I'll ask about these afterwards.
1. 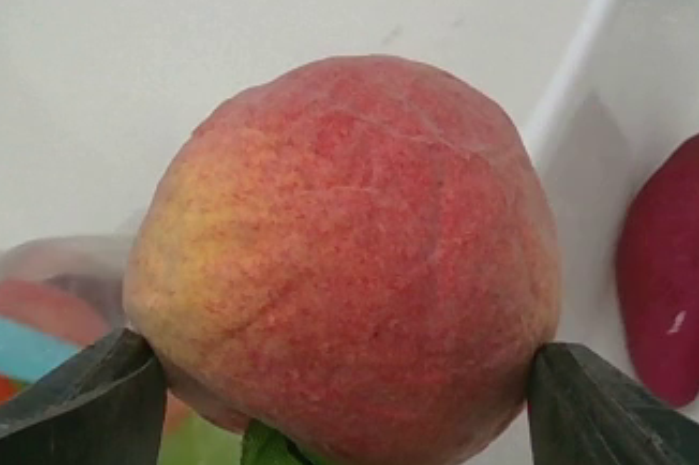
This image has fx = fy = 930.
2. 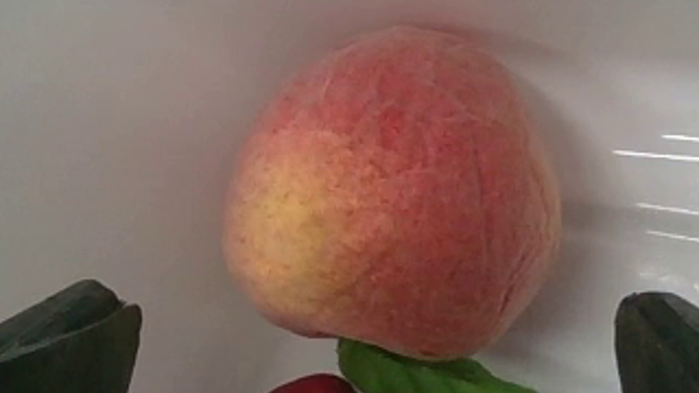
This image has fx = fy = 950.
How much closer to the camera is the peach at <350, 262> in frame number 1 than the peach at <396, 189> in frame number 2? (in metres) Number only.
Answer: 0.047
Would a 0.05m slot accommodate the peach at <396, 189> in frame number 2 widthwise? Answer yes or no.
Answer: No
